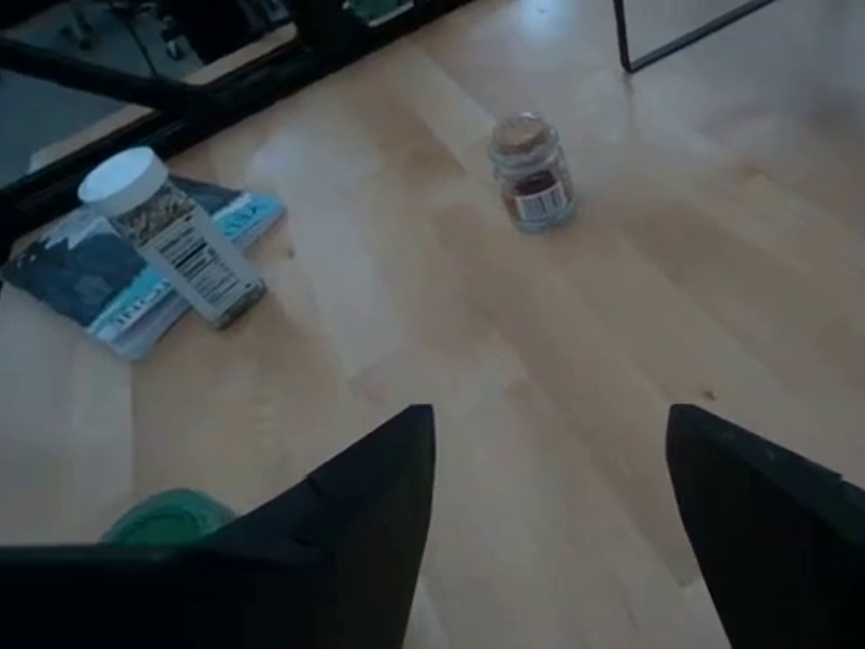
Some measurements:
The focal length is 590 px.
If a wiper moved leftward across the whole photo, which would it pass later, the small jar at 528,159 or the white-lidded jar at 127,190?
the white-lidded jar
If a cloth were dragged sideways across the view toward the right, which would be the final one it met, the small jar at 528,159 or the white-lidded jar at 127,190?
the small jar
